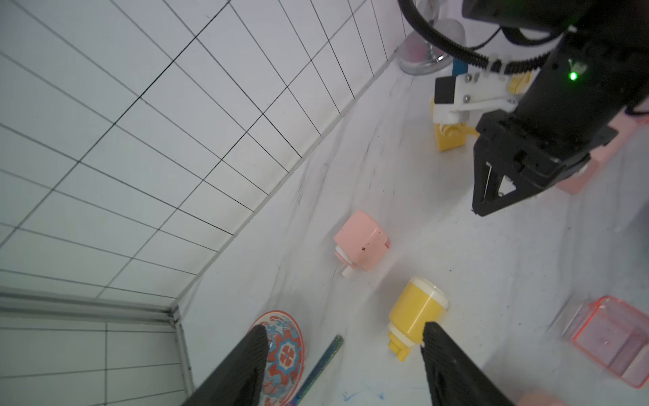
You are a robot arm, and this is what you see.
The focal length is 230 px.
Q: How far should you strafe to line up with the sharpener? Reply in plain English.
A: I need to move sideways to line up with the sharpener, and the move is 92 millimeters to the right.
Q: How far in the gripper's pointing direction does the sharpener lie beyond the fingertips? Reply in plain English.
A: To be level with the sharpener, the gripper must still advance 107 millimeters.
